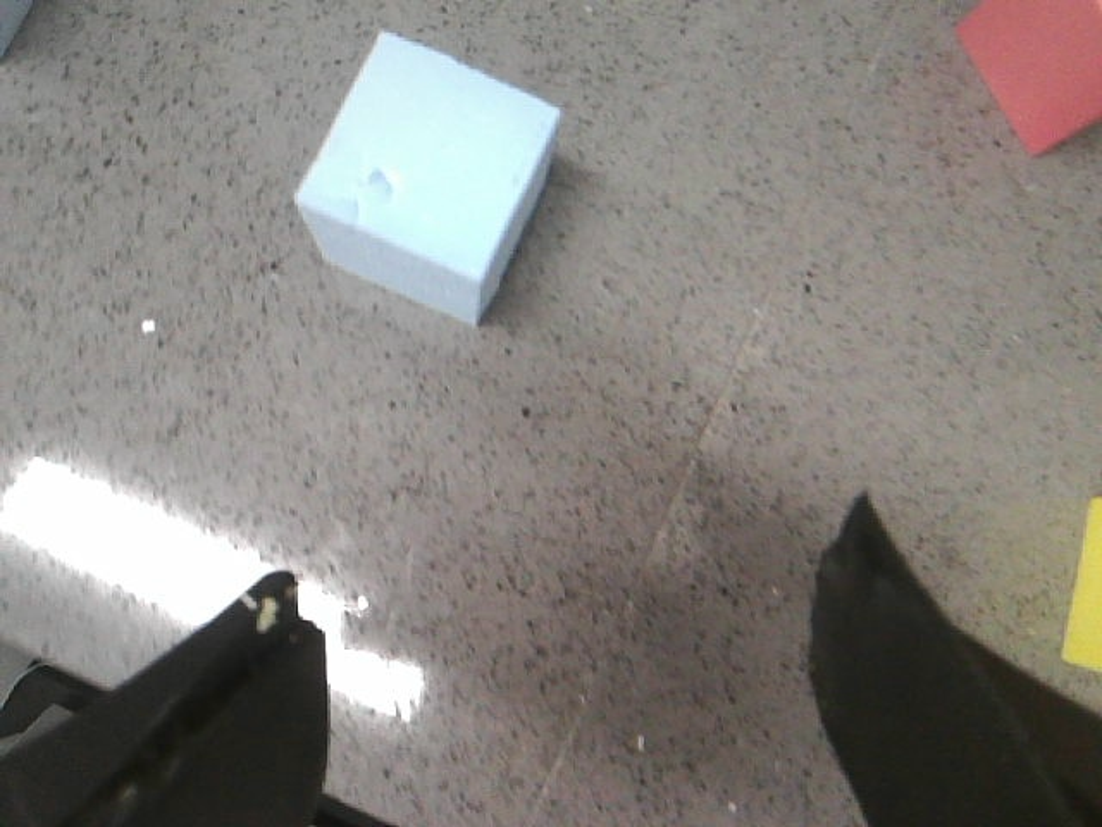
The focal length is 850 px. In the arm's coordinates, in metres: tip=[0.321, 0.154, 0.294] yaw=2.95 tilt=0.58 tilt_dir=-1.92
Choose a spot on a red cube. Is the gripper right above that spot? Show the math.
Red cube: pixel (1035, 50)
Where the gripper would land: (515, 596)
Offset right in the picture ~ 0.193 m
Offset up in the picture ~ 0.191 m
Picture right, in the arm's axes = (cos(yaw), sin(yaw)) = (cos(2.95), sin(2.95)) = (-0.982, 0.190)
Picture up, in the arm's axes = (-sin(yaw), cos(yaw)) = (-0.190, -0.982)
Move = offset right * picture right + offset up * picture up = 0.193 * (-0.982, 0.190) + 0.191 * (-0.190, -0.982) = (-0.226, -0.151) m
Target = tip + move = (0.321, 0.154) + (-0.226, -0.151) = (0.095, 0.003) m
Distance to move = sqrt((-0.226)**2 + (-0.151)**2) = 0.272 m
Lined up (within 0.02 m)? 0.272 >= 0.02, so no
